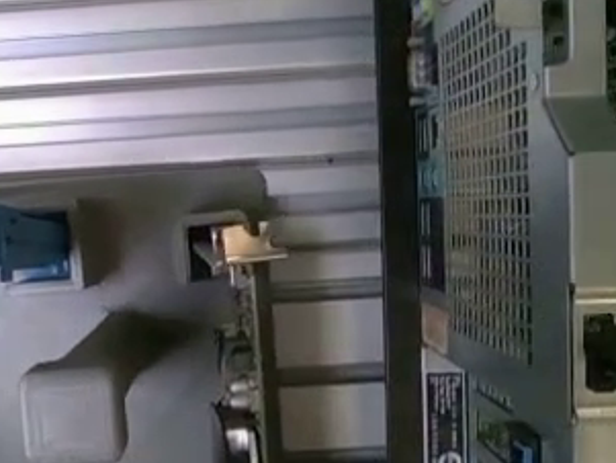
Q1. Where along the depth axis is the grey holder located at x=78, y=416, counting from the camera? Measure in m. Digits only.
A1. 0.223

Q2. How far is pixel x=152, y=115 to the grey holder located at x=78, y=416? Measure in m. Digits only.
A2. 0.181

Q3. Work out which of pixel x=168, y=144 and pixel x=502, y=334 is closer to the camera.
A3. pixel x=502, y=334

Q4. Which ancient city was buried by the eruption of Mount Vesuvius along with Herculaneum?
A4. Pompeii

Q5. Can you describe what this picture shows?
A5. It shows a computer-like metal case with a vented panel on the right, and a grey moulded tray holding parts, including a circuit board with a metal bracket, on a ridged surface to the left.

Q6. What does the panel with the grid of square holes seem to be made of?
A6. It seems to be made of metal.

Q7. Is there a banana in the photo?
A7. No, there isn't.

